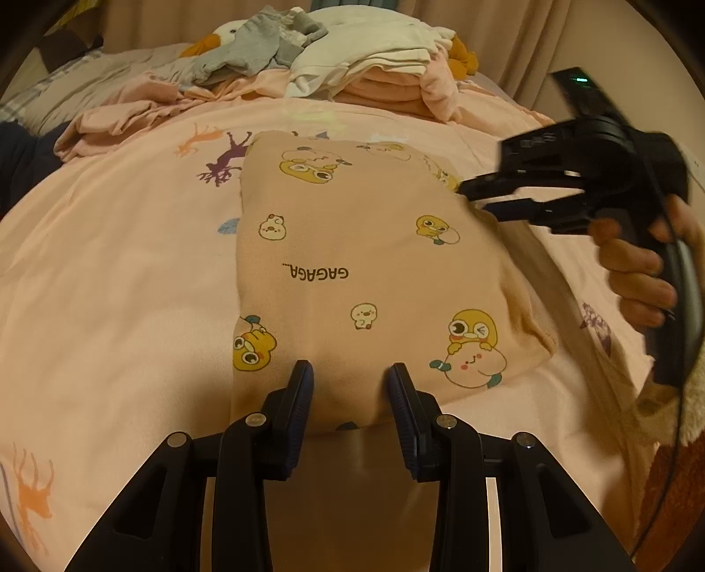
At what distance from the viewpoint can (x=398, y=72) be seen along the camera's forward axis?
295 millimetres

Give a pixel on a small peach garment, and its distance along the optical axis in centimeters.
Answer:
(352, 263), 13.6 centimeters

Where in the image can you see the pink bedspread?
(110,286)

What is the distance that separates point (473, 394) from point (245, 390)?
0.350 ft

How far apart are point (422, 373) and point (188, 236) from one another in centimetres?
16.4

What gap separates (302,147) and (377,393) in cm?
16.4

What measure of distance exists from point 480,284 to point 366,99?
399 millimetres

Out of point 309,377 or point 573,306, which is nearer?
point 309,377

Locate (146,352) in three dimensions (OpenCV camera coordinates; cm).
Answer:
(-10.0, 2.5, 10.4)

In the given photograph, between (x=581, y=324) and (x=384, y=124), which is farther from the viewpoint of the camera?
(x=384, y=124)

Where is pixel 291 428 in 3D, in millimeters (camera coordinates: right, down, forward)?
(-18, 39, 75)

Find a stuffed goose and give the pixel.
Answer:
(216, 39)

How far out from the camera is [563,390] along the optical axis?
0.411ft

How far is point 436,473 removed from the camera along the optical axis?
2.50 inches

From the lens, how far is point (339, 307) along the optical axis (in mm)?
127

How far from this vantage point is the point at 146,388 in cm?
9.3

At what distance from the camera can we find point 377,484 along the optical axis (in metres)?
0.10

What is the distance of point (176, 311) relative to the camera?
0.394 ft

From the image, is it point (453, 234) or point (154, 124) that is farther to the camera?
point (154, 124)

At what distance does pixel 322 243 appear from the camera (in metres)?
0.14
